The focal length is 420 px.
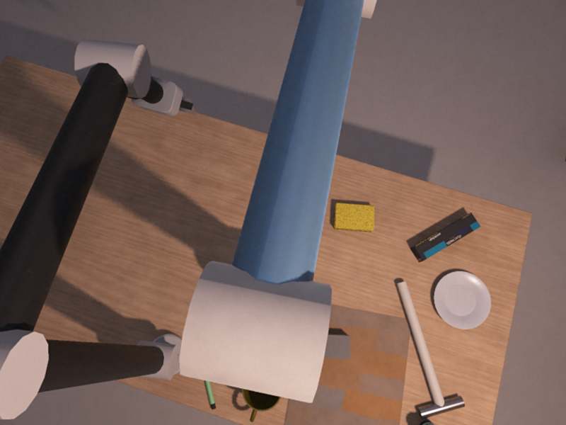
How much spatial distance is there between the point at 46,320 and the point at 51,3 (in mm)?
1914

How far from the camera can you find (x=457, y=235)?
1103 millimetres

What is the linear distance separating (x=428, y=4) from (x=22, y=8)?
2170 mm

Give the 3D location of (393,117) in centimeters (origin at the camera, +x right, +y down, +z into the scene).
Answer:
(55.5, -47.7, 210.1)

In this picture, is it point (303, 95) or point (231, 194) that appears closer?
point (303, 95)

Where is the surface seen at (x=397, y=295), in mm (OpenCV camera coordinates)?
(301, 217, 1105)

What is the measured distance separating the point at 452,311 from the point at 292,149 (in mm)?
859

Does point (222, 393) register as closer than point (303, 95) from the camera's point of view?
No

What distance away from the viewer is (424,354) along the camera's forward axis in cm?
104.8

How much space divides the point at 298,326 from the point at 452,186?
6.177ft

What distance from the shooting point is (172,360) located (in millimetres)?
931

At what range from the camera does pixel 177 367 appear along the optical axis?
40.54 inches

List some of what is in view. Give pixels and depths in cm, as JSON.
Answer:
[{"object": "block", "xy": [337, 346], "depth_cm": 103.2}, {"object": "box", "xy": [445, 237], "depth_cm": 110.1}, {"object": "hammer", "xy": [426, 363], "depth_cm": 104.3}, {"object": "sponge", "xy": [354, 217], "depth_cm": 112.3}]

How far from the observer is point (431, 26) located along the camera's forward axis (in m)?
2.22

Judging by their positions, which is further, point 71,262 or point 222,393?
point 71,262

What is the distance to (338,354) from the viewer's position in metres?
1.03

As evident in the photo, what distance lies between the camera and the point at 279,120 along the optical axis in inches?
17.77

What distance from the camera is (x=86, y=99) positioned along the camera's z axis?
1.787ft
